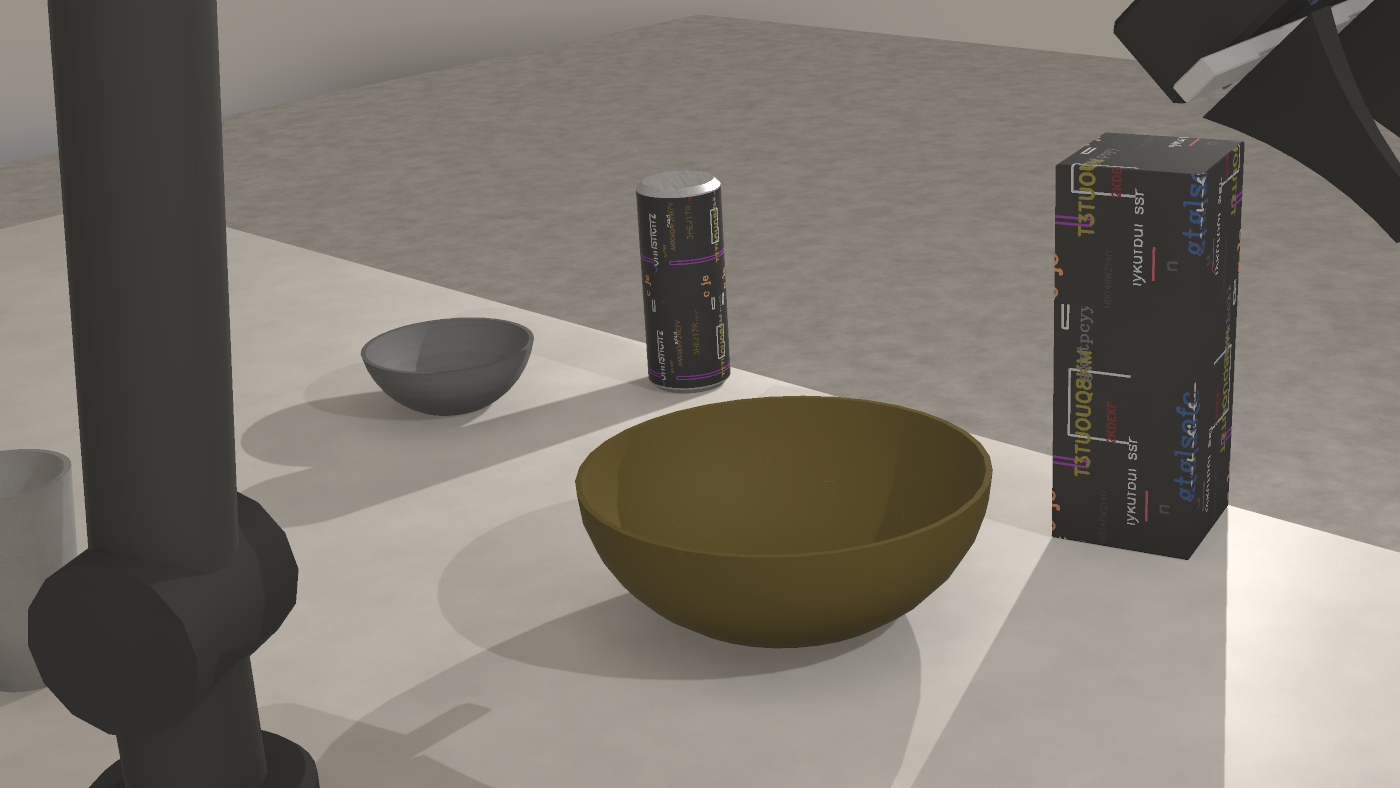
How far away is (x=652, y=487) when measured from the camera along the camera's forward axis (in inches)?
37.98

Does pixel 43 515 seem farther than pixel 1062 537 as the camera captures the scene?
No

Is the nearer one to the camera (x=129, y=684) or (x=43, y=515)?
(x=129, y=684)

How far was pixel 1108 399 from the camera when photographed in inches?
36.94

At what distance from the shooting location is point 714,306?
3.919ft

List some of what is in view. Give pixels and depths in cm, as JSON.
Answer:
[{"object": "bowl", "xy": [785, 506], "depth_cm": 98.3}, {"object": "box", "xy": [1145, 340], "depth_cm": 91.8}]

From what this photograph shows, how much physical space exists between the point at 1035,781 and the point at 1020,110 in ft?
15.727

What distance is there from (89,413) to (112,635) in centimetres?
8.0

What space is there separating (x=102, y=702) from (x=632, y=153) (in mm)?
4537

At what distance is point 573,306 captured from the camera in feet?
12.742

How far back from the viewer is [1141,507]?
949mm

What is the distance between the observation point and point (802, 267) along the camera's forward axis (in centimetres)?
405.6

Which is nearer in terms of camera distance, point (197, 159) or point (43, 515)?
point (197, 159)

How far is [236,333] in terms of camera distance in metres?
1.381

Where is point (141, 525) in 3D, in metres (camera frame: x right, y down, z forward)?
(-0.195, 0.046, 0.664)

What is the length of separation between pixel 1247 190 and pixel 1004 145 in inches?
29.79

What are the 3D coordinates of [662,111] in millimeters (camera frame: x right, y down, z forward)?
(-111, -839, 5652)

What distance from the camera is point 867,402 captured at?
3.199 ft
